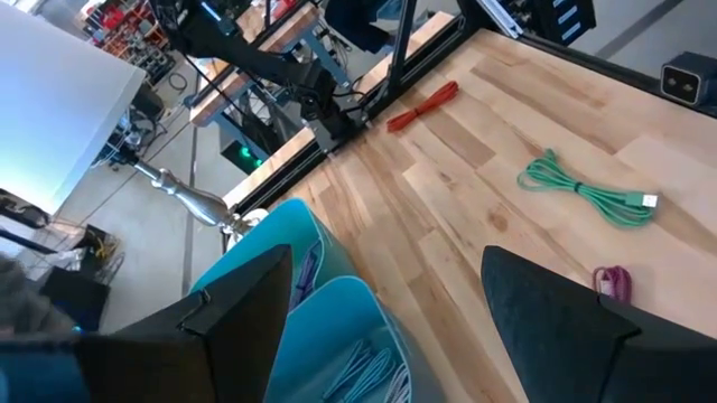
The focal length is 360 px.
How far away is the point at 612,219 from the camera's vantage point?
1.376ft

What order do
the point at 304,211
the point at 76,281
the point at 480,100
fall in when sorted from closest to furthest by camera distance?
1. the point at 304,211
2. the point at 480,100
3. the point at 76,281

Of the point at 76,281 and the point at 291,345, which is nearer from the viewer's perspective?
the point at 291,345

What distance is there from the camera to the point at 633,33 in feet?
5.69

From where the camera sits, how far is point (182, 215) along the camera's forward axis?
3526 mm

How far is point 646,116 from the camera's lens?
47.0 cm

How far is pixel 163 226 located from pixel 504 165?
149.45 inches

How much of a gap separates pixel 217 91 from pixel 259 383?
197.3cm

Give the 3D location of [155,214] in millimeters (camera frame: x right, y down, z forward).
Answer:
(-2251, 104, 3943)

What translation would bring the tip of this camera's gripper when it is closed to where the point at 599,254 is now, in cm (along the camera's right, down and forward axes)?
(26.5, 3.8, 30.4)

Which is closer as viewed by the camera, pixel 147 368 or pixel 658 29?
pixel 147 368

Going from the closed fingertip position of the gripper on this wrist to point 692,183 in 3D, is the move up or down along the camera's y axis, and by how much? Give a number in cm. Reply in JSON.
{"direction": "up", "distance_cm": 4.3}

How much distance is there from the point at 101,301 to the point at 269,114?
2.33 metres

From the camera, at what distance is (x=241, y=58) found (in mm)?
709

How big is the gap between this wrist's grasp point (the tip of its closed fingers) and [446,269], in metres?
0.43

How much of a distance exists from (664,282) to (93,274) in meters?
4.62

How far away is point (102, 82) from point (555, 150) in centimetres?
64.3

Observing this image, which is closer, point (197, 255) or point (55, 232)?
point (197, 255)

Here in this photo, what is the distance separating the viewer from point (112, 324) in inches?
120.21

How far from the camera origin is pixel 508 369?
0.40m

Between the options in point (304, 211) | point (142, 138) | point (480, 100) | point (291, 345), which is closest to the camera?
point (291, 345)

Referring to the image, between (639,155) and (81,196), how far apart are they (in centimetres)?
687.7

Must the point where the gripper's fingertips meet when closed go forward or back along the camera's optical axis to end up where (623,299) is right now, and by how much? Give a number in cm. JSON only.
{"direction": "forward", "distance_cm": 26.0}

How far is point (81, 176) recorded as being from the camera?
480 millimetres

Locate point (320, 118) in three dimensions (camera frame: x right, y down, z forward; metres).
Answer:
(-0.087, -0.190, 0.795)

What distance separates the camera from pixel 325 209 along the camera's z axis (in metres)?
0.76

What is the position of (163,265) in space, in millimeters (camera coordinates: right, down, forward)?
(-1728, 533, 3146)
